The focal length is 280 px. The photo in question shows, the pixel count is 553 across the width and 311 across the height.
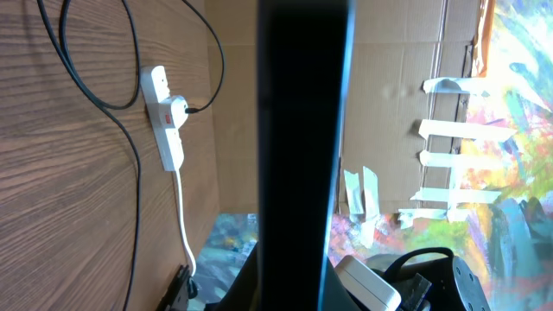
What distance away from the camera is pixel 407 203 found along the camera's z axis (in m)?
1.057

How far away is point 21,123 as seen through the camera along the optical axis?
0.260 metres

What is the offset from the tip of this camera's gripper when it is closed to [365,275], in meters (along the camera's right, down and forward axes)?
(0.058, 0.043, 0.083)

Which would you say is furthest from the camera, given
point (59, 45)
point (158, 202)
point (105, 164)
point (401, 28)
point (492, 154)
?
point (492, 154)

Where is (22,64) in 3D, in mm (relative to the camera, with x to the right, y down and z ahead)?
(-240, -86, 261)

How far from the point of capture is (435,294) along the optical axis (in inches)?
9.05

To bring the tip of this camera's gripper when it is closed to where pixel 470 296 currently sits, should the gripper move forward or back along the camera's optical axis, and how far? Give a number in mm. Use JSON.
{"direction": "forward", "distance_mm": 135}

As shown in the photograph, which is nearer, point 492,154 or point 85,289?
point 85,289

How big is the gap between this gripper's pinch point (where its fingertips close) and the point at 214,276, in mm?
1180

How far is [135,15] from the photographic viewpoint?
461 millimetres

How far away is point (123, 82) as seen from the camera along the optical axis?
424 millimetres

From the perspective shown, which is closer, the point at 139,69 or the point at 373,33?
the point at 139,69

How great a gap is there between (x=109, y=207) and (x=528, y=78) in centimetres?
123.0

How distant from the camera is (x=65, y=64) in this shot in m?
0.305

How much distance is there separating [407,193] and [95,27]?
104.3 cm

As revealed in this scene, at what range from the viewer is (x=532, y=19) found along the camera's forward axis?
0.866 metres

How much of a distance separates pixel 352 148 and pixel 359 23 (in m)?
0.408

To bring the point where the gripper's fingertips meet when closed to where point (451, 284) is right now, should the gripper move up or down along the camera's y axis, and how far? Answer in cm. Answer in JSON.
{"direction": "down", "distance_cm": 7.0}

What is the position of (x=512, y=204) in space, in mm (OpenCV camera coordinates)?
(891, 184, 1051)

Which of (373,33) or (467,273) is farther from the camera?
(373,33)

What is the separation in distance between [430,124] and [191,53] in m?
0.809

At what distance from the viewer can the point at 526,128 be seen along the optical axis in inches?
38.01

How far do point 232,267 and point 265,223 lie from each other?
118.9cm

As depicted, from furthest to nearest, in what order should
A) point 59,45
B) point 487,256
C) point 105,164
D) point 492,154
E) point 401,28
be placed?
point 487,256, point 492,154, point 401,28, point 105,164, point 59,45

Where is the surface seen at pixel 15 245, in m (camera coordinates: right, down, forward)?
(-0.238, 0.082, 0.253)

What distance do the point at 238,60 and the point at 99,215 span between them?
691mm

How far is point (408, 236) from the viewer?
1.096m
